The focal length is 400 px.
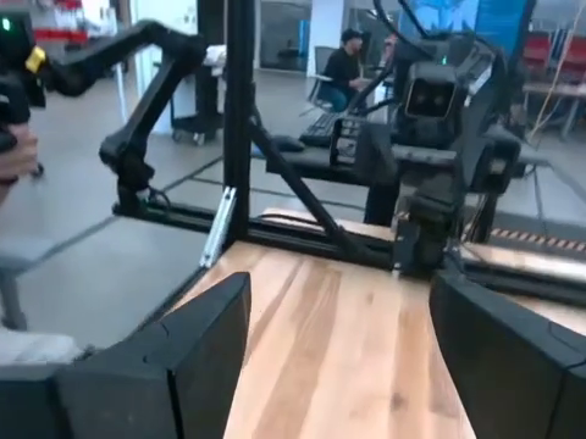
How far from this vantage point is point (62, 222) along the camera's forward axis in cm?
251.8

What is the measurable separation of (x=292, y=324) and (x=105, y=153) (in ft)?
1.655

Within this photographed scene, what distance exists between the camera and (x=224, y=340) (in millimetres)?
87

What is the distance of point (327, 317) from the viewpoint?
585 millimetres

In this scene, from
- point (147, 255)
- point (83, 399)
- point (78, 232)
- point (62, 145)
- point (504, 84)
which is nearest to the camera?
point (83, 399)

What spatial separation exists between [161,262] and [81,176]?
1.599 metres

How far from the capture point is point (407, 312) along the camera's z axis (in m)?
0.605

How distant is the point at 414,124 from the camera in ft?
1.389

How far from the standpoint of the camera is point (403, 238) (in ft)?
2.323

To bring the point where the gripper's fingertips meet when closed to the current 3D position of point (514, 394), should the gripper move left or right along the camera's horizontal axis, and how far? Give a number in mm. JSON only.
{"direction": "right", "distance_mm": 27}

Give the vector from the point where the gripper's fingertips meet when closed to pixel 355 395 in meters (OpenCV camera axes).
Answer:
(0.060, 0.187, 0.349)

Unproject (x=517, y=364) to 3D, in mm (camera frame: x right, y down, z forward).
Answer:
(40, 26, 69)

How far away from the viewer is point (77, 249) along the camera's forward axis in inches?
88.33

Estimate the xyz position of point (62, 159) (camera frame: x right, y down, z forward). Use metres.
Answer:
(-2.055, -0.540, 3.589)

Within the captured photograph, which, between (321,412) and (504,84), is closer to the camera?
(321,412)

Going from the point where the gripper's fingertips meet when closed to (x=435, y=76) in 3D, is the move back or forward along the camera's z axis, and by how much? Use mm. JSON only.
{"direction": "forward", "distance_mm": 294}

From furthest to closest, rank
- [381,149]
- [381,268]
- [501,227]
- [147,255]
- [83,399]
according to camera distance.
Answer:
[501,227] → [147,255] → [381,268] → [381,149] → [83,399]

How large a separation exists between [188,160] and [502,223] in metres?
2.786

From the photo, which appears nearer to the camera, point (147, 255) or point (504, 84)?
point (504, 84)

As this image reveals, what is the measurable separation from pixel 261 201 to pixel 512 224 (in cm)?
191.0

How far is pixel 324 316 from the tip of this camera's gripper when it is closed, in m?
0.496

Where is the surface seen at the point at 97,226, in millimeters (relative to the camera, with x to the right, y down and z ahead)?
(-1225, 43, 2511)

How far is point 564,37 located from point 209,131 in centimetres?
401.5

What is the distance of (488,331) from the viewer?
78mm

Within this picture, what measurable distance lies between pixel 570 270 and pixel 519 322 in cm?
83.7

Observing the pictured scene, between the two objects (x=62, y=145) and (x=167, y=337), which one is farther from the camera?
(x=62, y=145)

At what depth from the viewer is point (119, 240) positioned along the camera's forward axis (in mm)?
2355
